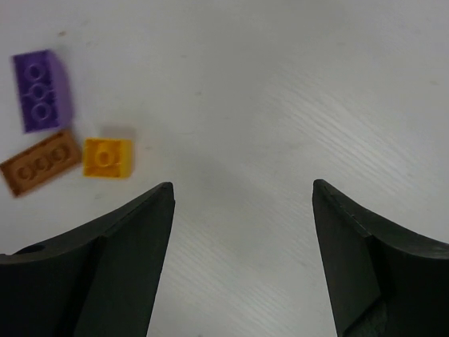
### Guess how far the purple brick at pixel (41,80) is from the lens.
Approximately 25.1 cm

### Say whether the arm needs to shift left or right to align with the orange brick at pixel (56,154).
Left

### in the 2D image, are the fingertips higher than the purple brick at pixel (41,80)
No

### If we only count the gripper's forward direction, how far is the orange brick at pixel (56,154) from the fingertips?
Approximately 8.4 cm

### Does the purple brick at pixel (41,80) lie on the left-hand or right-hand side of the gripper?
Left

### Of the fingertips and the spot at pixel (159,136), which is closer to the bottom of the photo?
The fingertips

